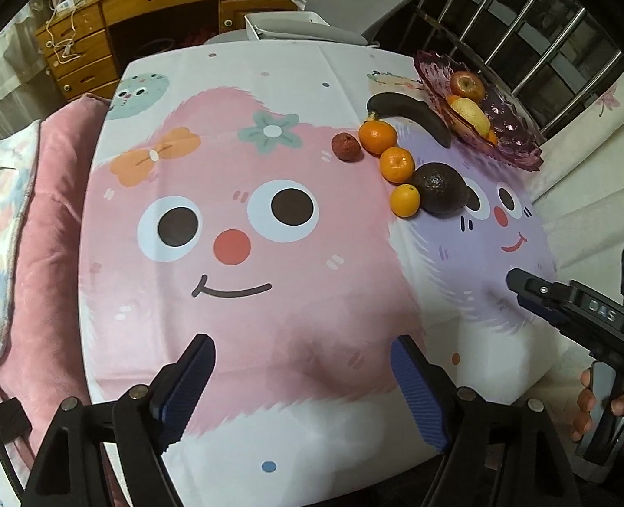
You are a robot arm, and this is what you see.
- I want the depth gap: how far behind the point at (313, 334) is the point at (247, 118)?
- Something like 67 millimetres.
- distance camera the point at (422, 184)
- That's 258 millimetres.
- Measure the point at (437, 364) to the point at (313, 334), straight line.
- They're about 135 millimetres apart.
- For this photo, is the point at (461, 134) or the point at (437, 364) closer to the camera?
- The point at (437, 364) sits closer.
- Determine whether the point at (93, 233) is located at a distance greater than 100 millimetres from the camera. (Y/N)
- Y
